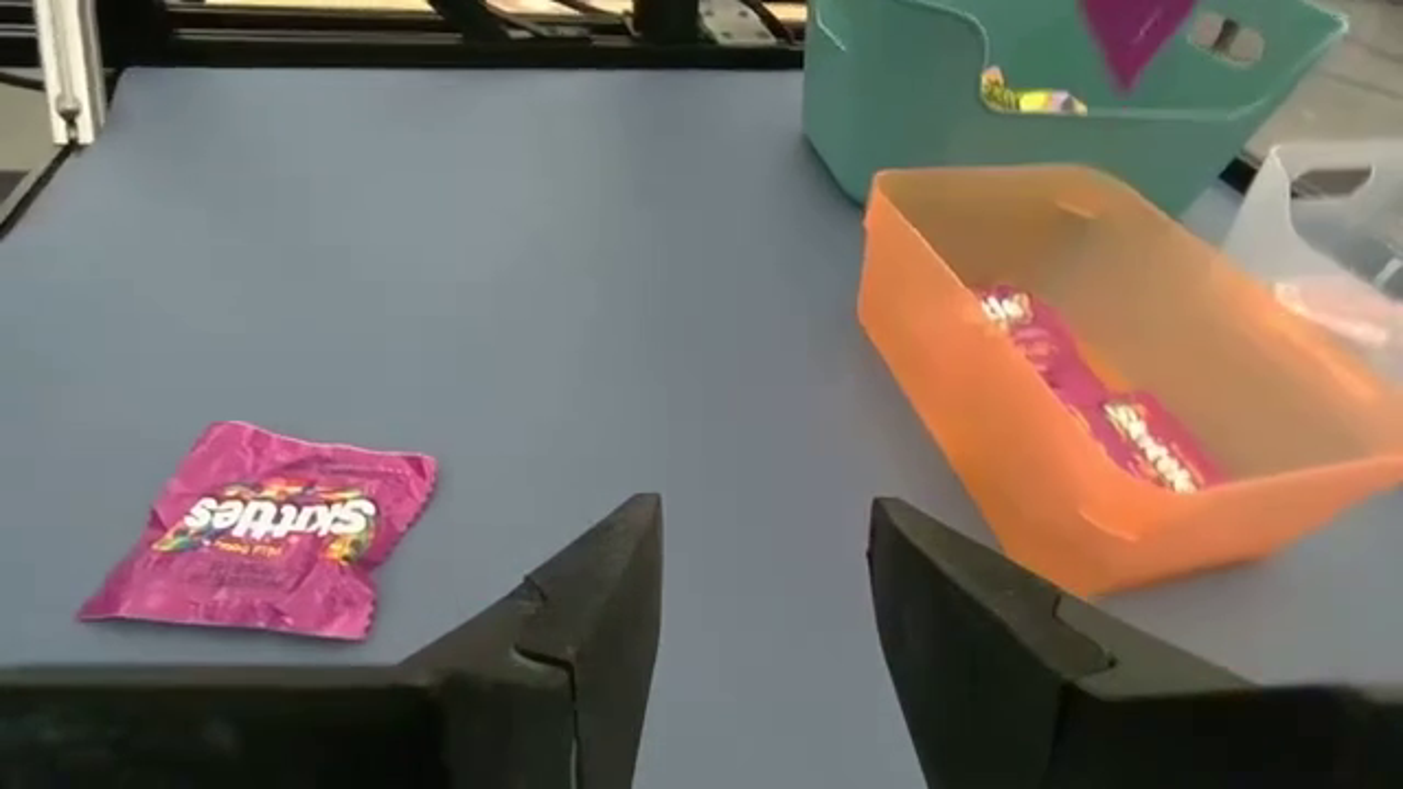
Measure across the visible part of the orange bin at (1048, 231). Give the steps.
Physical span ~ 19.4 cm
Opposite edges: (868, 209), (1290, 541)
Apparent span = sqrt((1290 - 868)**2 + (541 - 209)**2) = 537 px
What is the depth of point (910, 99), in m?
0.358
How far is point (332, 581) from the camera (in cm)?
20.8
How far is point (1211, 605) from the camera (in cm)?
24.6
